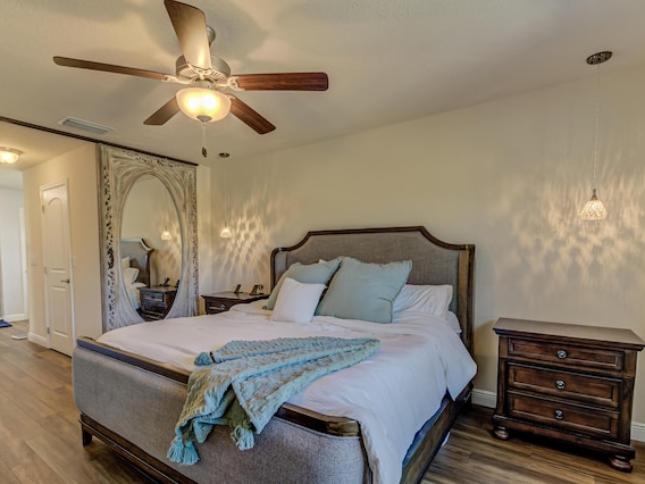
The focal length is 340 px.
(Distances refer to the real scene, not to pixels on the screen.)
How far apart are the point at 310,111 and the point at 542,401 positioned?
2.71 metres

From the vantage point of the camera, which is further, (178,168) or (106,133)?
(178,168)

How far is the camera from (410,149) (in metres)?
3.15

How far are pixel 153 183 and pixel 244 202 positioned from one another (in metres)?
1.12

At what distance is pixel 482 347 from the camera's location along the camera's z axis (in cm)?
283

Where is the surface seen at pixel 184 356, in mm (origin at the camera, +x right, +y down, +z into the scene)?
(-725, 599, 1753)

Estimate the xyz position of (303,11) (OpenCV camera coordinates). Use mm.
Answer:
(-95, -1154, 1693)

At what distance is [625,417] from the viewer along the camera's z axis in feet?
6.54

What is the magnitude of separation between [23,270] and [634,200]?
8828 mm

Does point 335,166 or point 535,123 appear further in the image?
point 335,166

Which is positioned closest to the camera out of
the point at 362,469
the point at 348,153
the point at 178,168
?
the point at 362,469

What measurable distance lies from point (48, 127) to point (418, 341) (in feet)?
12.3

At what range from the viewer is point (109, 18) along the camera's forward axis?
5.52 ft

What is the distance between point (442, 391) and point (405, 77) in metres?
2.04

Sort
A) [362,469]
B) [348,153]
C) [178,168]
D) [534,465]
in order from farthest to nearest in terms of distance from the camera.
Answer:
1. [178,168]
2. [348,153]
3. [534,465]
4. [362,469]

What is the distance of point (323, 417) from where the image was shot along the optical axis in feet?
3.73

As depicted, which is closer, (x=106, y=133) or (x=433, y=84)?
(x=433, y=84)

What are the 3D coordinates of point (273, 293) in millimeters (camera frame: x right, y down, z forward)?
(-457, 476, 3097)

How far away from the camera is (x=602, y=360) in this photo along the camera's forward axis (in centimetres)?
205

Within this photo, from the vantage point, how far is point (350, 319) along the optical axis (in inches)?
97.3

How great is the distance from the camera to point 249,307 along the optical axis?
3.16 m

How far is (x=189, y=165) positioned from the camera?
4.49 metres

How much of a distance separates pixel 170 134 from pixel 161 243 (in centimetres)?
144
